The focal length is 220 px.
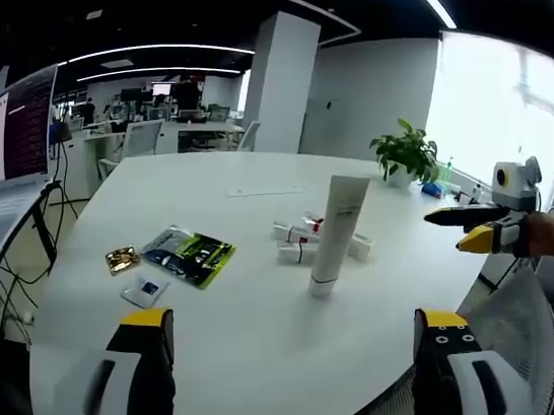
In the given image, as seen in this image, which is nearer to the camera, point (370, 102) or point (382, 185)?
point (382, 185)

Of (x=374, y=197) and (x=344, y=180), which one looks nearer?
(x=344, y=180)

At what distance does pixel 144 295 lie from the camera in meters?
0.25

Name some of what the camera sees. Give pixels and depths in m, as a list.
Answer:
- counter [271,347]: 0.221 m

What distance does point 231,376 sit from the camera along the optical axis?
0.584 feet

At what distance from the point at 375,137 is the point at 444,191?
187.8cm

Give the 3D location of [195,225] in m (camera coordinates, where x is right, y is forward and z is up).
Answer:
(-0.179, 0.446, -0.038)

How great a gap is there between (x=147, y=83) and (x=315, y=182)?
6823mm

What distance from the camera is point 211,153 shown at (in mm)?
1082

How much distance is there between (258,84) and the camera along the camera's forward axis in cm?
278.4

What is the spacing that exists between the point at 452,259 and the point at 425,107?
246.2 cm

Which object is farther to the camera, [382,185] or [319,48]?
[319,48]

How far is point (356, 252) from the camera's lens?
0.40 metres

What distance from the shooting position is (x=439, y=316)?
78 millimetres

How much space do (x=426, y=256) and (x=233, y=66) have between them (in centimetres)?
694.7

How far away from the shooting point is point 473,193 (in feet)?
3.47

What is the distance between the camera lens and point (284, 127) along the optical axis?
3061 mm

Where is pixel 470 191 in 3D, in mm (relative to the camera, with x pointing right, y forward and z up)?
(2041, 1595, 201)
